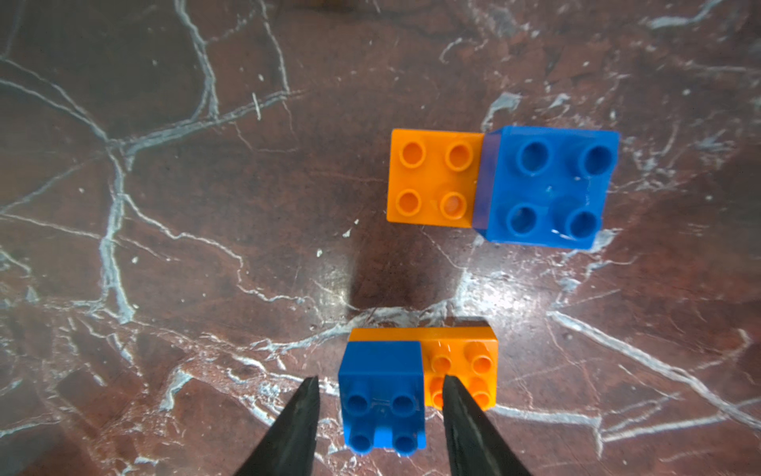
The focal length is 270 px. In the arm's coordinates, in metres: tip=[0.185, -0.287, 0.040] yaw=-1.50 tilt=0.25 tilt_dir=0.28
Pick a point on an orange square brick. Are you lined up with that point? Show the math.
Orange square brick: pixel (434, 159)
Spot straight below the gripper: (379, 388)
Offset right in the image ≈ 0.019 m
Offset up in the image ≈ 0.075 m
Image right, in the arm's axes = (cos(yaw), sin(yaw)) = (cos(-1.50), sin(-1.50)) = (0.071, -0.997)
Image up, in the arm's axes = (-sin(yaw), cos(yaw)) = (0.997, 0.071)
Move = offset right × image right + offset up × image up = 0.019 × (0.071, -0.997) + 0.075 × (0.997, 0.071) = (0.076, -0.014) m
Target = tip + move = (0.185, -0.287) + (0.076, -0.014) = (0.261, -0.301) m
Length of the move = √(0.076² + (-0.014)²) = 0.077 m
Lined up (within 0.02 m)? 0.077 ≥ 0.02, so no
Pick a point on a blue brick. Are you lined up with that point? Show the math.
Blue brick: pixel (545, 171)
Spot straight below the gripper: (379, 388)
Offset right in the image ≈ 0.048 m
Offset up in the image ≈ 0.071 m
Image right, in the arm's axes = (cos(yaw), sin(yaw)) = (cos(-1.50), sin(-1.50)) = (0.071, -0.997)
Image up, in the arm's axes = (-sin(yaw), cos(yaw)) = (0.997, 0.071)
Move = offset right × image right + offset up × image up = 0.048 × (0.071, -0.997) + 0.071 × (0.997, 0.071) = (0.074, -0.043) m
Target = tip + move = (0.185, -0.287) + (0.074, -0.043) = (0.259, -0.330) m
Length of the move = √(0.074² + (-0.043)²) = 0.086 m
Lined up (within 0.02 m)? 0.086 ≥ 0.02, so no
